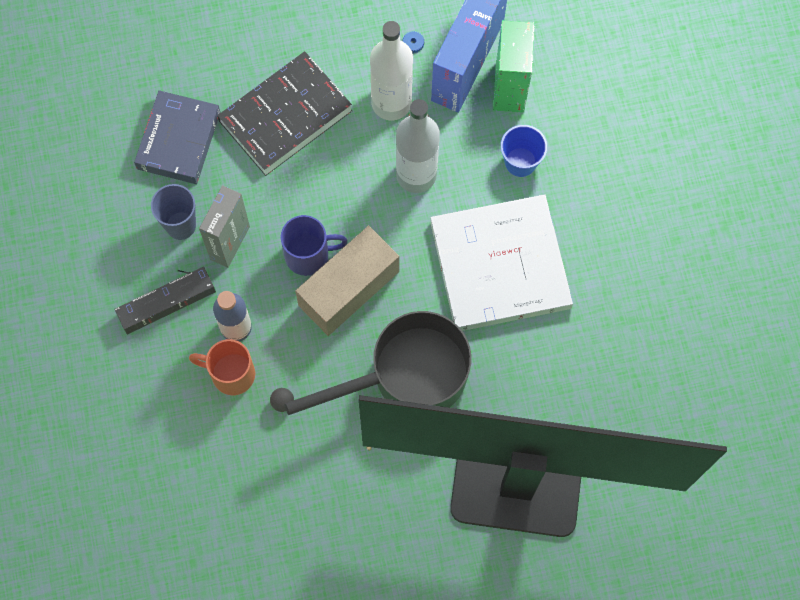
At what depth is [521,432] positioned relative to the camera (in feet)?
7.615

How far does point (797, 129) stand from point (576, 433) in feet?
3.142

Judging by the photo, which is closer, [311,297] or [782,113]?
[311,297]

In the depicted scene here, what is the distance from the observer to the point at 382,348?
2.775 meters

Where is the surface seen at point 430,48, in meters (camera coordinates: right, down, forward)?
(0.058, -0.480, 2.964)

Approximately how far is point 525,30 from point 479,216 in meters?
0.343

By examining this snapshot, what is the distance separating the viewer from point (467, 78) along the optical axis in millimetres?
2841

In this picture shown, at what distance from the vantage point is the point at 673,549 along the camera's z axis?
2689mm

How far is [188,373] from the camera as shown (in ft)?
9.108

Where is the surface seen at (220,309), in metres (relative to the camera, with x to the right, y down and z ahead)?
(-0.307, 0.016, 2.659)

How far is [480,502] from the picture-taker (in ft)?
8.861

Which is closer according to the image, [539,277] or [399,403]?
[399,403]

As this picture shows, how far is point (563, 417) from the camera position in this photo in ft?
9.041

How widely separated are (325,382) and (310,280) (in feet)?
0.615

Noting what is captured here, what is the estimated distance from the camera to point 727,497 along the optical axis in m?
2.715

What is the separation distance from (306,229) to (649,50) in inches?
29.41

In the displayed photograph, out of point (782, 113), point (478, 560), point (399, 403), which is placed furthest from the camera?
point (782, 113)
